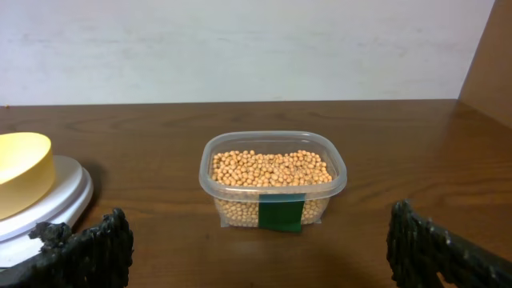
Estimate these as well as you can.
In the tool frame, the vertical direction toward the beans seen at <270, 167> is down.
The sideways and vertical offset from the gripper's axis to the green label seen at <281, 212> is 2.8 cm to the right and 10.6 cm down.
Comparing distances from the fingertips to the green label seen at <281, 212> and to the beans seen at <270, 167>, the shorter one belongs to the green label.
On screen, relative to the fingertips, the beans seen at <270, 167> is higher.
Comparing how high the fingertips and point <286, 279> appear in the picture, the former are higher.
